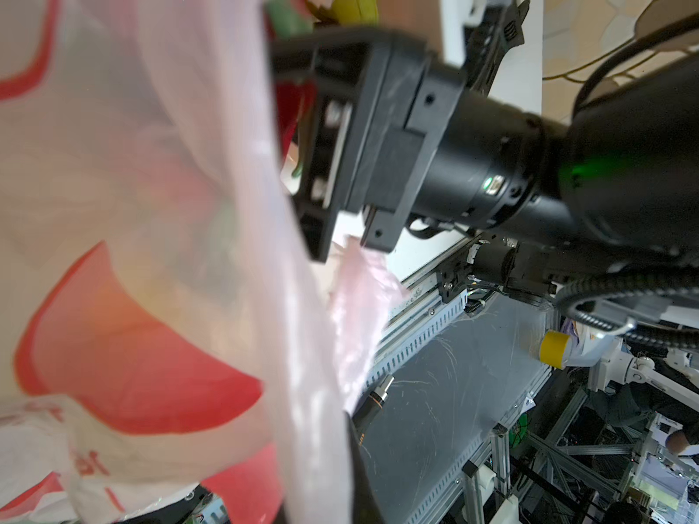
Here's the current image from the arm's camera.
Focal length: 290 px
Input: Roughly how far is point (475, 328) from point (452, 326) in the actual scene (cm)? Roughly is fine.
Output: 9 cm.
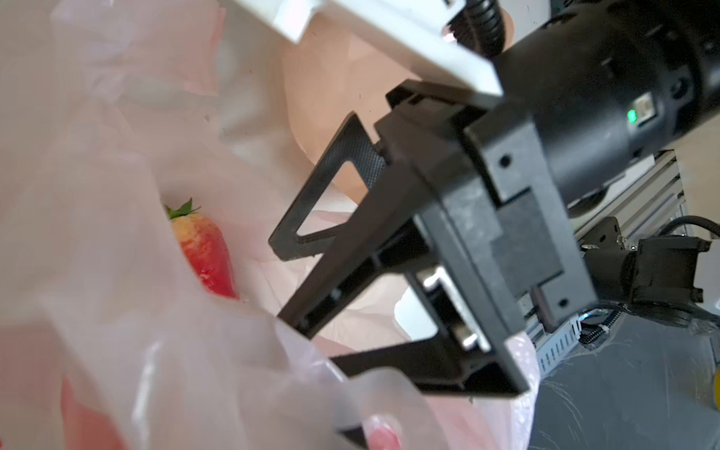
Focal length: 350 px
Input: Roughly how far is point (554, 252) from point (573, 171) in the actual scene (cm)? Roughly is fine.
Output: 3 cm.
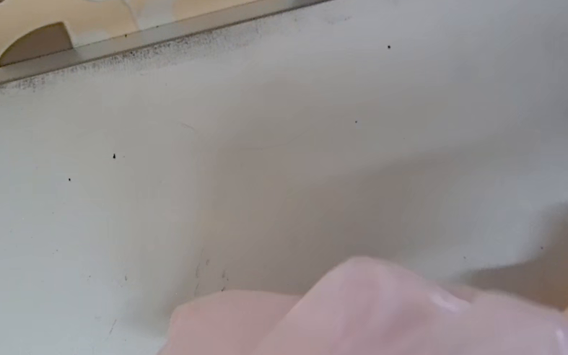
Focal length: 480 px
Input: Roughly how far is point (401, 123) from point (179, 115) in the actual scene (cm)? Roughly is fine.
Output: 23 cm.
